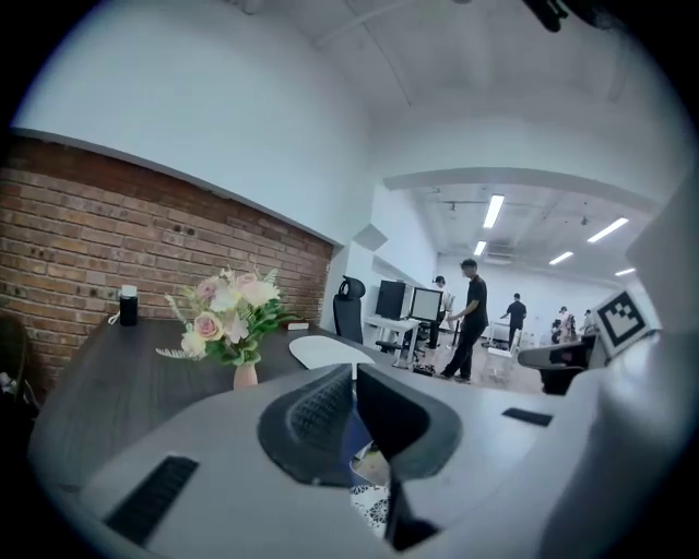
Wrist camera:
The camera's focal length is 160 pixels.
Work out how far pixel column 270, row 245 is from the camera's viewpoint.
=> approx. 40.1 in
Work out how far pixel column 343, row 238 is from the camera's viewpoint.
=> approx. 54.2 in
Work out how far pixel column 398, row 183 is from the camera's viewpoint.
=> approx. 57.3 in
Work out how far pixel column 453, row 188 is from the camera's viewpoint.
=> approx. 95.5 in
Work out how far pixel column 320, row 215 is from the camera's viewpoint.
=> approx. 44.9 in
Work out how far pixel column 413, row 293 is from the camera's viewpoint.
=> approx. 94.3 in
